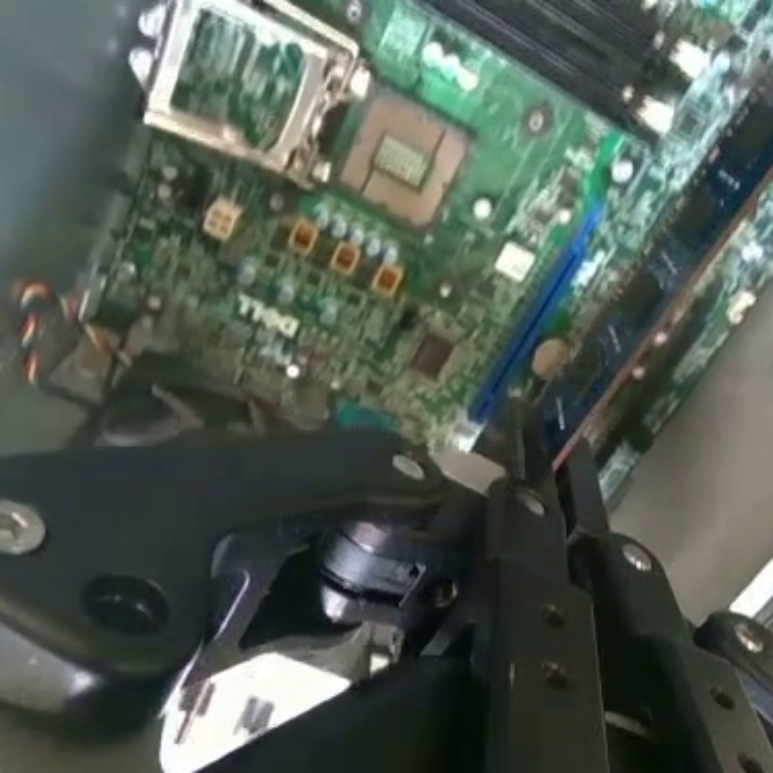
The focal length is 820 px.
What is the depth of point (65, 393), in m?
0.293
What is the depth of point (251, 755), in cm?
6.7
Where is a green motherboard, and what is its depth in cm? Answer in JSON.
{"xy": [354, 292], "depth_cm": 34.4}
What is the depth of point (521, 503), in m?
0.119
